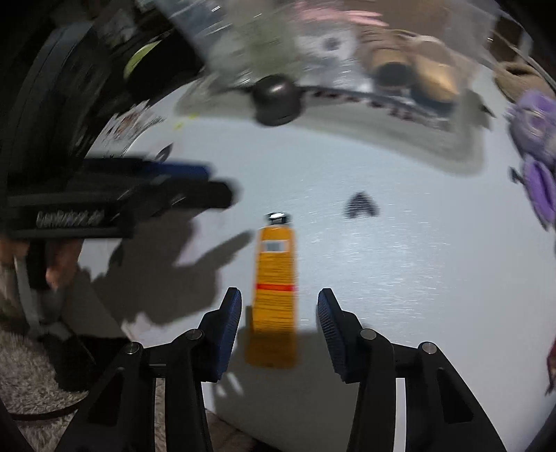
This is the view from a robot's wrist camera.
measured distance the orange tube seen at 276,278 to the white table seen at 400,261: 0.092 m
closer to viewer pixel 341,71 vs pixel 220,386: pixel 220,386
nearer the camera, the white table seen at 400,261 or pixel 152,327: the white table seen at 400,261
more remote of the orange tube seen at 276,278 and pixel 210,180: the orange tube seen at 276,278
